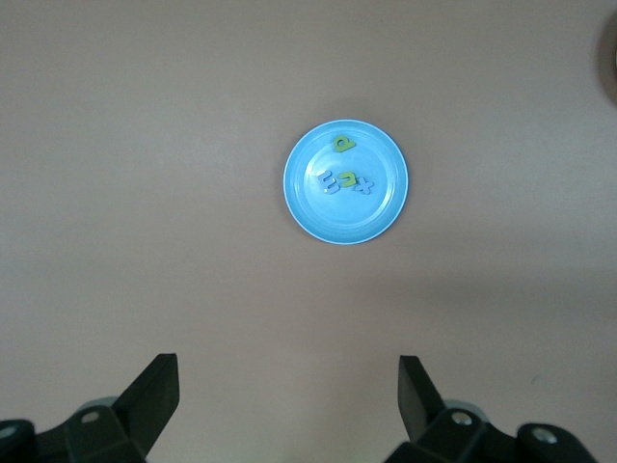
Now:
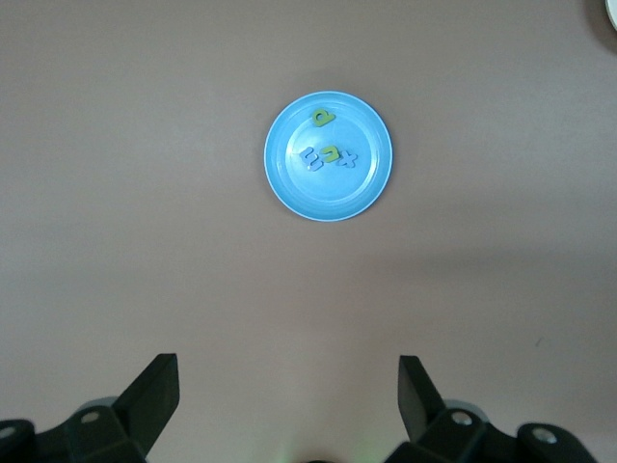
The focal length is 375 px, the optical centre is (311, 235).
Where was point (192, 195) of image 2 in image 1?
[208, 206]
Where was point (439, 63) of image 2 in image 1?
[458, 103]
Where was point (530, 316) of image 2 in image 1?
[527, 353]
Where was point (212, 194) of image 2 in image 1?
[228, 207]
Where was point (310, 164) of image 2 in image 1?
[328, 187]
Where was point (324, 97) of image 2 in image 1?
[347, 125]
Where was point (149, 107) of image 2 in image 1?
[176, 118]
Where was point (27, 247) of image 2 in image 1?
[36, 243]
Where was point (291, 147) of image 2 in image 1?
[310, 169]
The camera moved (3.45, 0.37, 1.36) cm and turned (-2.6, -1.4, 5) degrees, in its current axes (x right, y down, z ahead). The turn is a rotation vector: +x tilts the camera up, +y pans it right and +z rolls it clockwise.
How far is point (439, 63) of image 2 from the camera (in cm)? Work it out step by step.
In image 1: (458, 103)
Lens distortion: small
Corrected for the turn = (458, 103) rotated by (2.6, 1.4, -5) degrees = (458, 69)
Disparity in x = 458 - 439 = 19 px
Pixels from centre = 458 - 311 = 147 px
Depth = (focal length * move right - pixels from centre * move ahead) / disparity = (375 * 3.45 - 147 * 1.36) / 19 = (1293.75 - 199.92) / 19 = 1093.83 / 19 = 57.6 cm
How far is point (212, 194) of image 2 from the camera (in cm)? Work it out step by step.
In image 1: (228, 207)
Lens distortion: small
Corrected for the turn = (228, 207) rotated by (2.6, 1.4, -5) degrees = (234, 197)
Disparity in x = 234 - 212 = 22 px
Pixels from centre = 234 - 311 = -77 px
Depth = (focal length * move right - pixels from centre * move ahead) / disparity = (375 * 3.45 - (-77) * 1.36) / 22 = (1293.75 - (-104.72)) / 22 = 1398.47 / 22 = 63.6 cm
